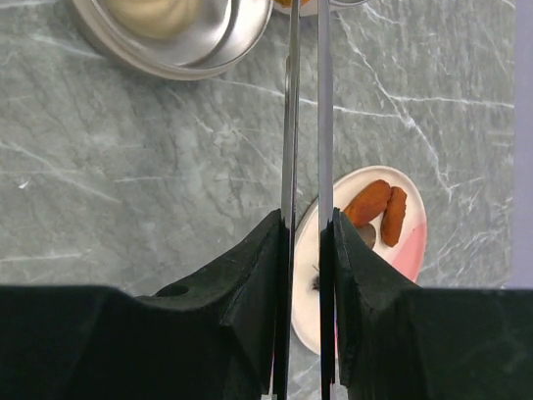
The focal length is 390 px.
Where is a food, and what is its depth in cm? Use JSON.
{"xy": [395, 212], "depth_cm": 41.9}
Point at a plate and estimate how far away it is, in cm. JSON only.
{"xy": [406, 256], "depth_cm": 46.7}
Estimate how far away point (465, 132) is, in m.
0.53
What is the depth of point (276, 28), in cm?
31.3
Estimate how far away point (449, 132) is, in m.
0.50
